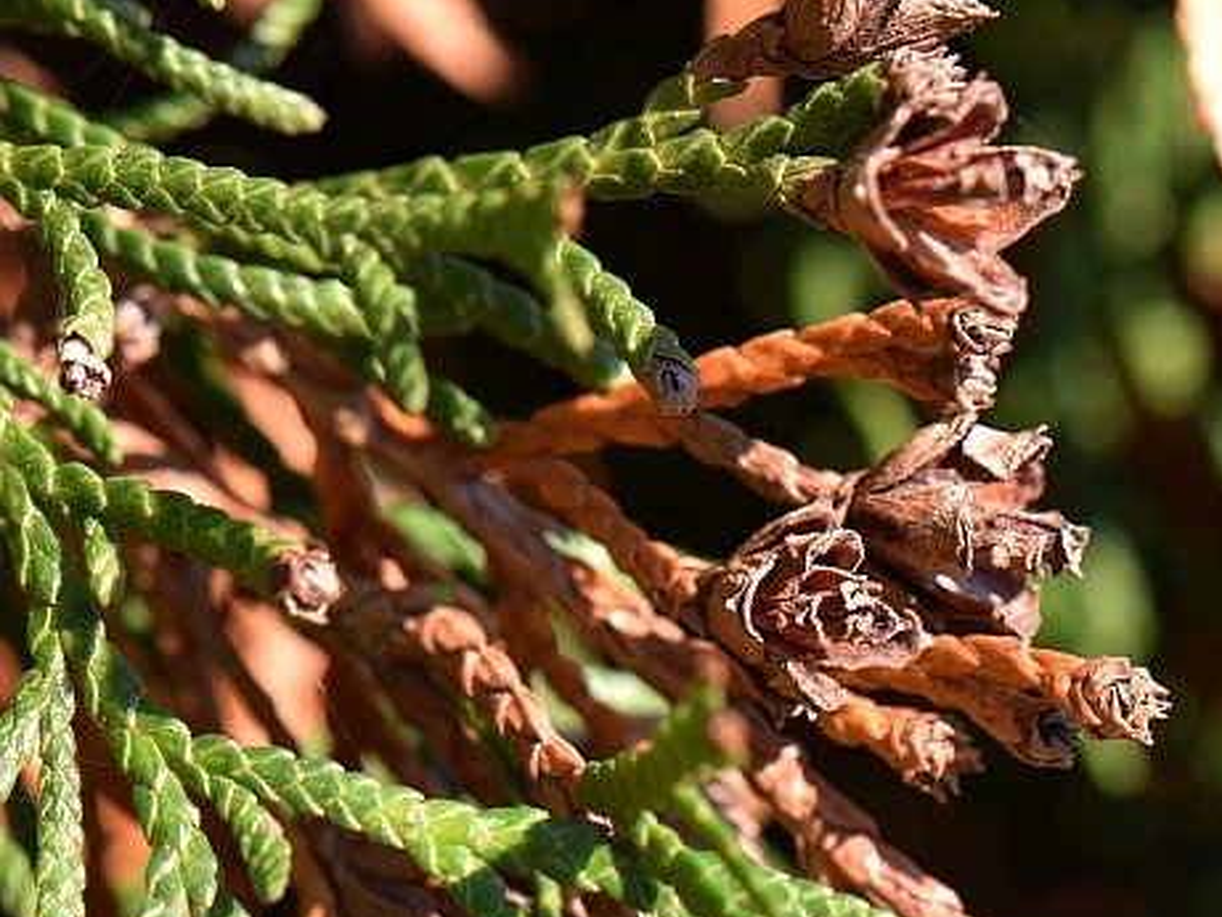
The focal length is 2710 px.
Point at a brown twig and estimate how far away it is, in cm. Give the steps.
Pixel: (783, 364)
Endpoints: (497, 443), (1011, 327)
Apparent size = sqrt((1011 - 497)^2 + (443 - 327)^2) = 527 px
True size ≈ 2.3 cm
Distance from the camera = focal length * true size / apparent size = 2710 * 2.3 / 527 = 11.8 cm
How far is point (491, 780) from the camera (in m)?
0.132
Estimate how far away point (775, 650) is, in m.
0.109
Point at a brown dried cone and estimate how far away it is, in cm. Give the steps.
Pixel: (942, 189)
Endpoints: (889, 70), (1008, 316)
Apparent size = sqrt((1008 - 889)^2 + (316 - 70)^2) = 273 px
True size ≈ 1.0 cm
Distance from the camera = focal length * true size / apparent size = 2710 * 1.0 / 273 = 9.9 cm
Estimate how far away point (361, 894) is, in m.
0.123
